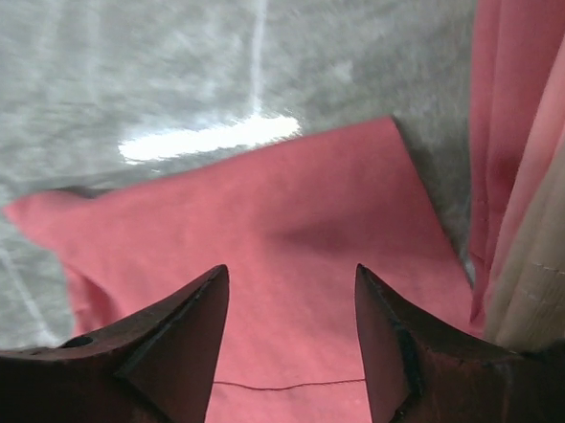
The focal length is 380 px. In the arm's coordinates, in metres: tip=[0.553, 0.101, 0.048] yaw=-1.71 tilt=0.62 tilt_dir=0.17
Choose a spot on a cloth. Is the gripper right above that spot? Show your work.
Cloth: at (292, 212)
Going straight down, the gripper lands at: (305, 251)
Offset right in the image ≈ -0.005 m
Offset up in the image ≈ 0.020 m
Image right, in the arm's axes = (cos(yaw), sin(yaw)) = (cos(-1.71), sin(-1.71)) = (-0.139, -0.990)
Image up, in the arm's axes = (-sin(yaw), cos(yaw)) = (0.990, -0.139)
Move = offset right * image right + offset up * image up = -0.005 * (-0.139, -0.990) + 0.020 * (0.990, -0.139) = (0.020, 0.002) m
New position = tip + move = (0.553, 0.101) + (0.020, 0.002) = (0.573, 0.103) m
Length of the move = sqrt(0.020^2 + 0.002^2) = 0.02010 m
Lined up (within 0.02 m)? 0.02010 >= 0.02, so no
